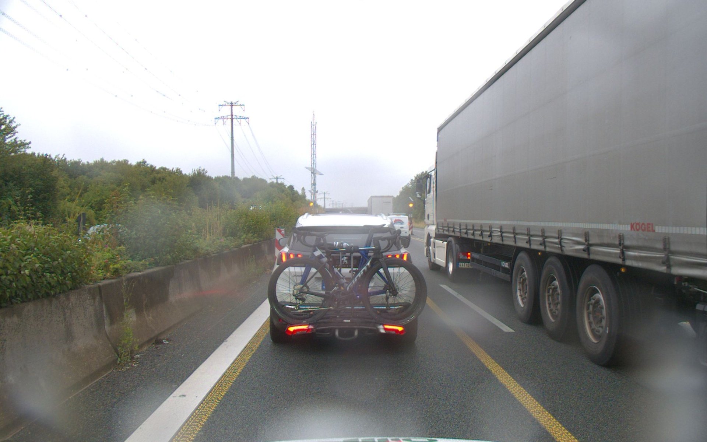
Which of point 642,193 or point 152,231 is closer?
point 642,193

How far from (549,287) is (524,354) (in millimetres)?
1740

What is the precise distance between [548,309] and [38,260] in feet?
20.7

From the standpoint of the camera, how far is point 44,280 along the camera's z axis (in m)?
4.87

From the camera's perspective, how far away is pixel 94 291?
597 cm

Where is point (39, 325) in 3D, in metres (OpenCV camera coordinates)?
(-2.62, 0.85, 4.87)

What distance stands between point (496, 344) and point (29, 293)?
17.0 feet

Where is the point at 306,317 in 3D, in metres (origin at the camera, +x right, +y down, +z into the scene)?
(-0.55, 0.99, 6.15)

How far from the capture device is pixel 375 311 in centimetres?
613

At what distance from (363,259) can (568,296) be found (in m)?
2.87

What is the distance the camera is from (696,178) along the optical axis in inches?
179

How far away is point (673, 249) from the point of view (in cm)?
487

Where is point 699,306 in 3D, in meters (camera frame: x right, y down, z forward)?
(3.27, 0.81, 5.71)

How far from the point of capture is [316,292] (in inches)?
261

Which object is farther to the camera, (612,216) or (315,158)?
(315,158)

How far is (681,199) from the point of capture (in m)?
4.74

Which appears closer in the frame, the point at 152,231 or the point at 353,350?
the point at 353,350

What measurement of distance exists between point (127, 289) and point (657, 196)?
5.47 metres

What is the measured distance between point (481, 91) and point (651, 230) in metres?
6.98

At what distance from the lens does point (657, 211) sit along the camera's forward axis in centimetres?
512

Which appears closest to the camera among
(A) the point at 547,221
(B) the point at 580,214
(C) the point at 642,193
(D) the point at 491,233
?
(C) the point at 642,193

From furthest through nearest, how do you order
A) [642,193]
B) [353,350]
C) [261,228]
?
[261,228] > [353,350] > [642,193]

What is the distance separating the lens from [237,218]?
17.7 metres
